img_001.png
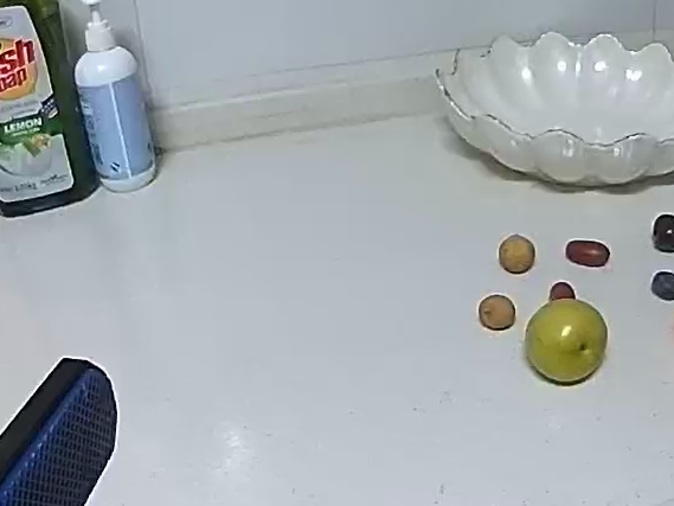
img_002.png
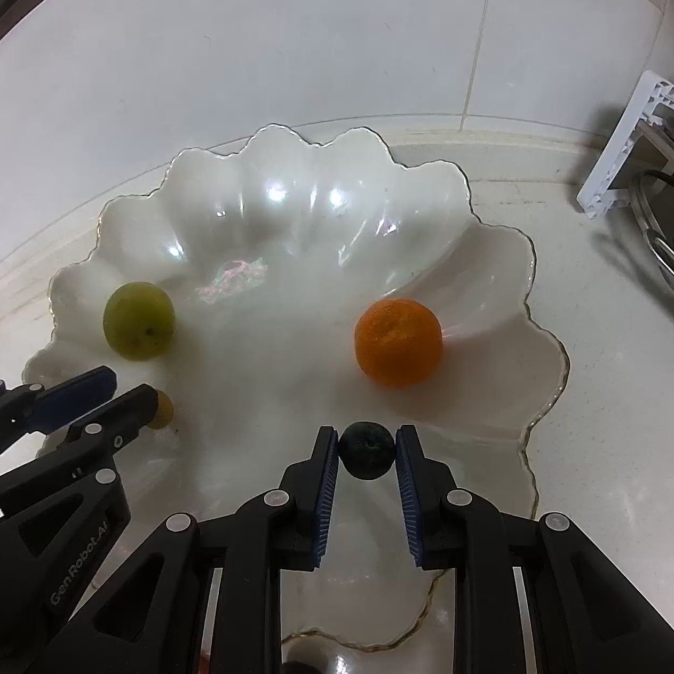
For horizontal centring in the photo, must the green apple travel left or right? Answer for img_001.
left
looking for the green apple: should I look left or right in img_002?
left
